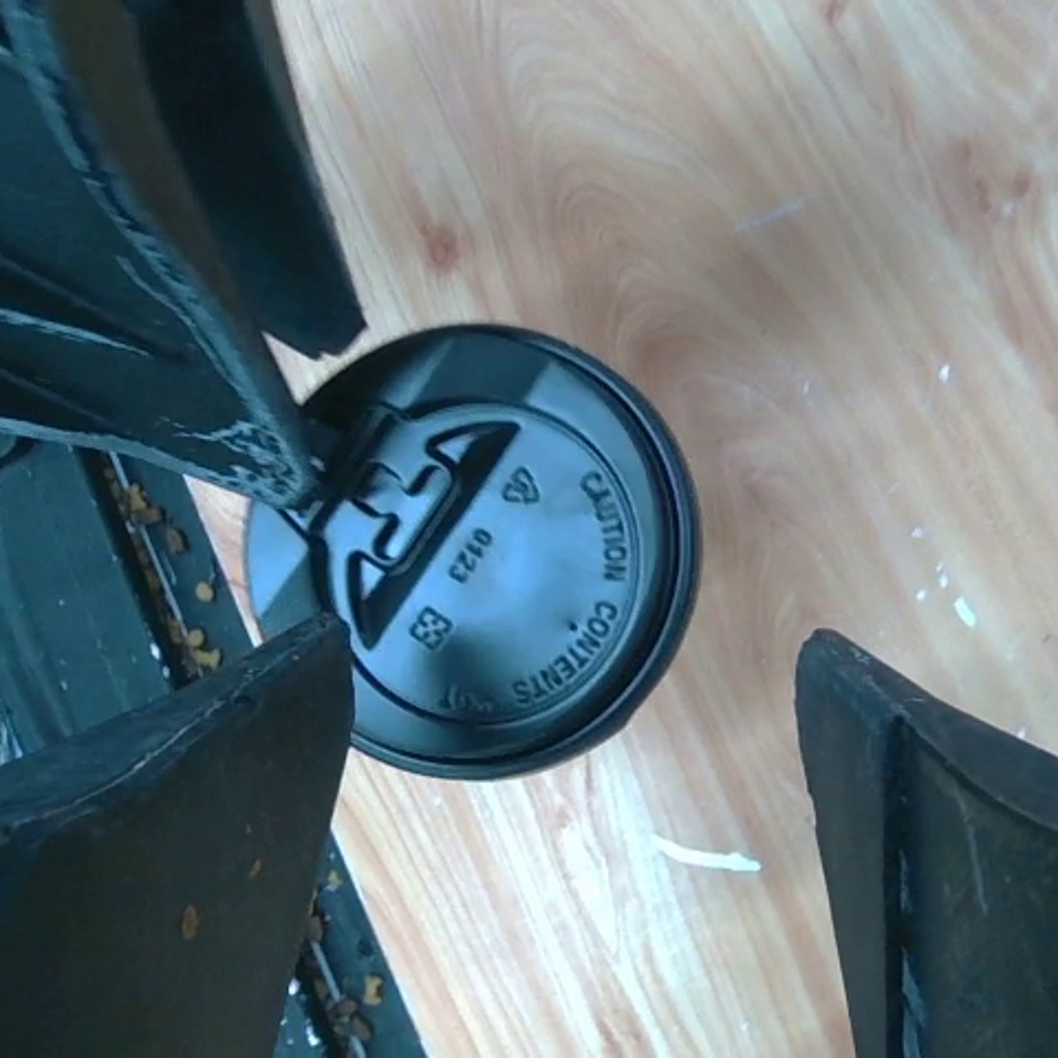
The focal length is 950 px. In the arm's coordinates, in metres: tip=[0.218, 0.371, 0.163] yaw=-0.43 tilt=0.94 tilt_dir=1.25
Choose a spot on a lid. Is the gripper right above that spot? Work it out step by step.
Lid: pixel (492, 541)
Going straight down, the gripper lands at: (599, 630)
Gap right in the image ≈ -0.019 m
Gap up in the image ≈ 0.017 m
Image right, in the arm's axes = (cos(yaw), sin(yaw)) = (cos(-0.43), sin(-0.43)) = (0.909, -0.417)
Image up, in the arm's axes = (-sin(yaw), cos(yaw)) = (0.417, 0.909)
Move = gap right · image right + gap up · image up = -0.019 · (0.909, -0.417) + 0.017 · (0.417, 0.909) = (-0.010, 0.023) m
New position = tip + move = (0.218, 0.371) + (-0.010, 0.023) = (0.208, 0.394) m
Length of the move = √((-0.010)² + 0.023²) = 0.025 m
Lined up (within 0.02 m)? 0.025 ≥ 0.02, so no
